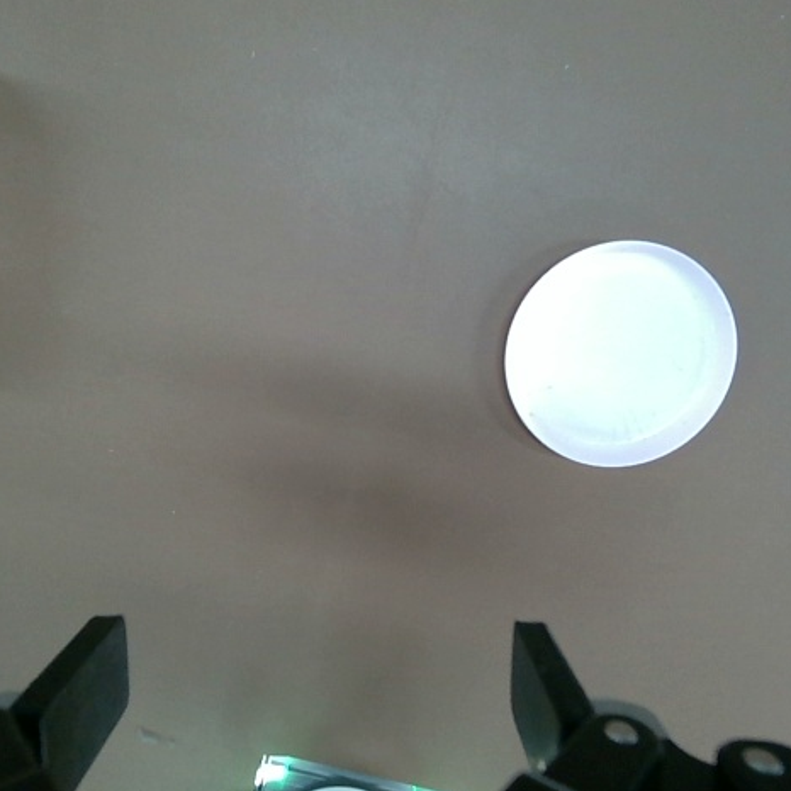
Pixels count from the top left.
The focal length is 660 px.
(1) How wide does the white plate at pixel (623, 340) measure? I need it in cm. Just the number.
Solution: 18.7
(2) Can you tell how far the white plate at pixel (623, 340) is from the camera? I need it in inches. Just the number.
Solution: 21.3
